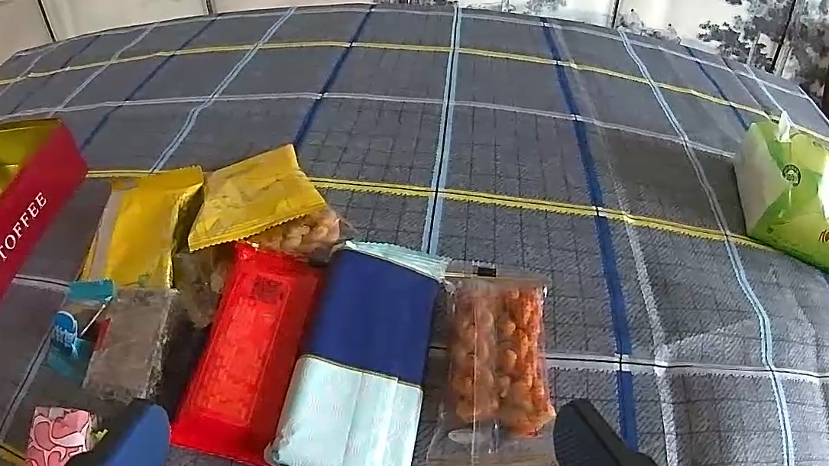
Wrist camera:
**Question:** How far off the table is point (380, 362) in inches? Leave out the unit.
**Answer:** 0.7

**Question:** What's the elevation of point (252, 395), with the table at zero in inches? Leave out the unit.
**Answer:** 0.8

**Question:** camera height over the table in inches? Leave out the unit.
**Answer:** 7.6

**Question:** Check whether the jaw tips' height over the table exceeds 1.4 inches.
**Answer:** yes

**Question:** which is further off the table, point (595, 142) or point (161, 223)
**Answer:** point (161, 223)

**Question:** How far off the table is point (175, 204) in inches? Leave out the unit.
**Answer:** 1.1

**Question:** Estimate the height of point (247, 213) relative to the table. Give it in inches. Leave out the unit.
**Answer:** 1.2

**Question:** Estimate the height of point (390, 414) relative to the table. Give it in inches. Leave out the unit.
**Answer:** 0.6

